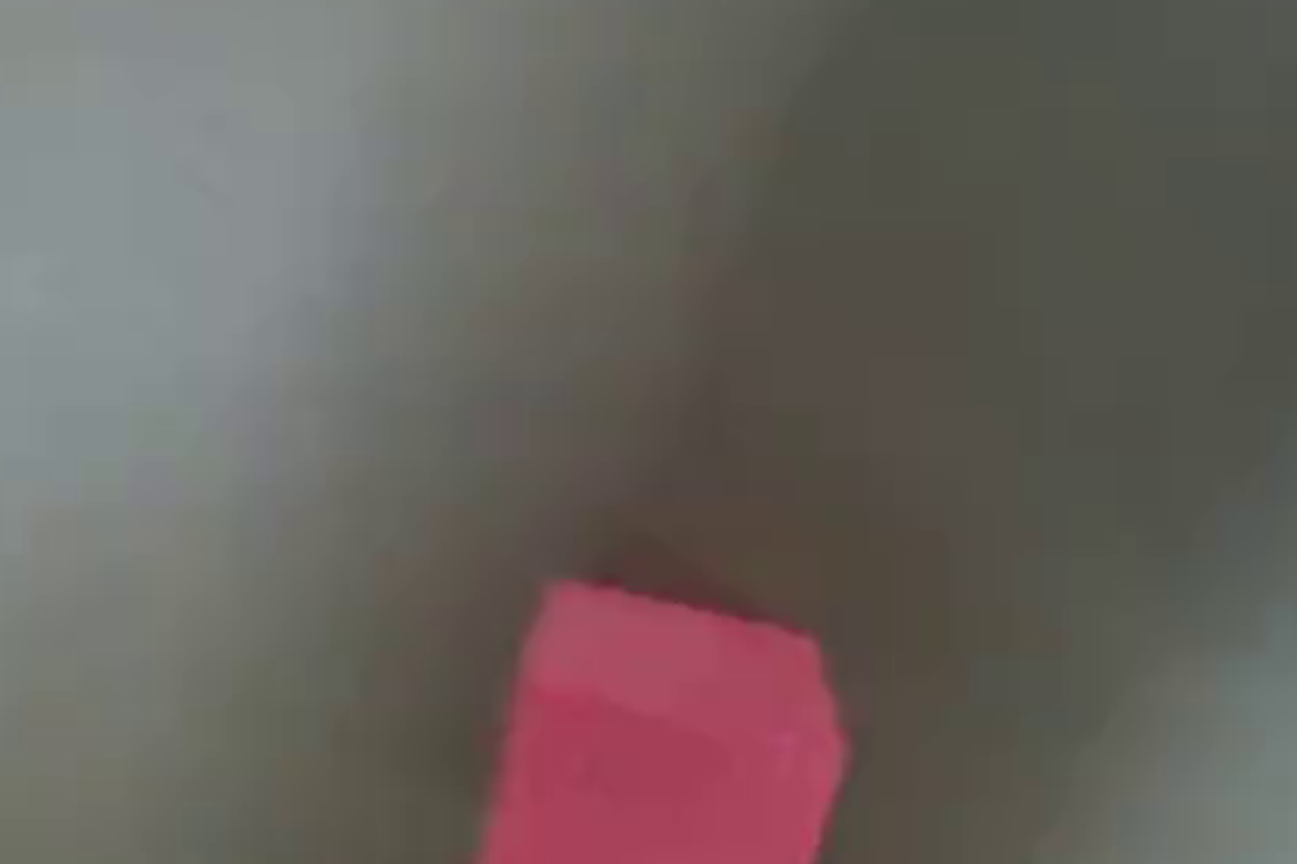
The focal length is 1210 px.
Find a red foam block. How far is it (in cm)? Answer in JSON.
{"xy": [673, 754], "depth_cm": 20.4}
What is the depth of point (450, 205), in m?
0.240
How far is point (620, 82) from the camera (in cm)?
23.3
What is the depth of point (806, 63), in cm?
23.1
